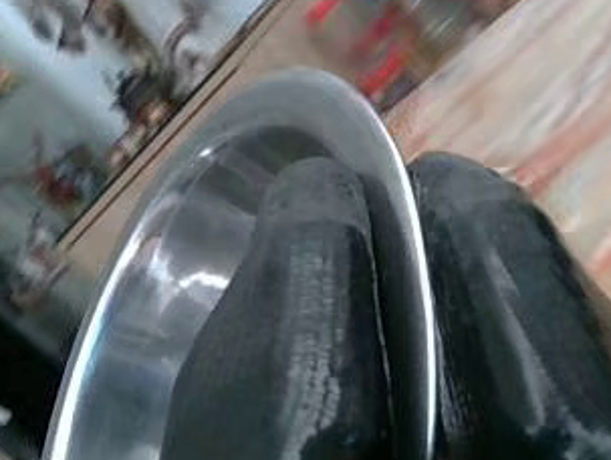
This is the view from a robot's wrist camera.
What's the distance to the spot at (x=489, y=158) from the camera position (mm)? 581 mm.
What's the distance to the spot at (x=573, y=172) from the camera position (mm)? 461 mm.
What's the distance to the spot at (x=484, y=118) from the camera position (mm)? 658 mm.
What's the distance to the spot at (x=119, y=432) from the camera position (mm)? 171 mm.
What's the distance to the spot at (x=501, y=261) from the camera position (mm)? 71 mm.
